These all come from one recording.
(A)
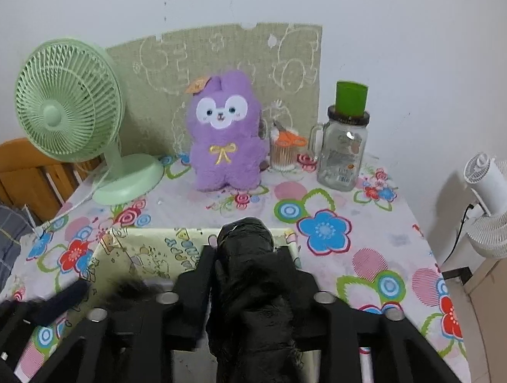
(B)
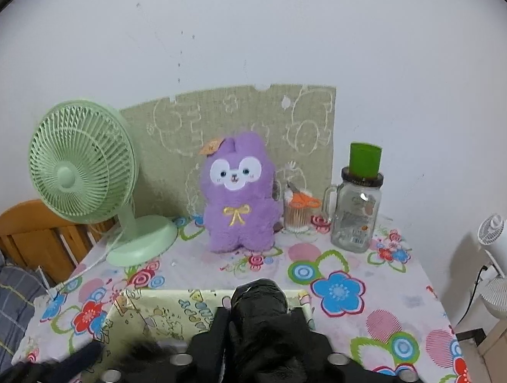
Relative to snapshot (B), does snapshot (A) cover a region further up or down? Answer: down
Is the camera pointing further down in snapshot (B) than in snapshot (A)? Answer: no
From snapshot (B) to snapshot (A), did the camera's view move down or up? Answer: down
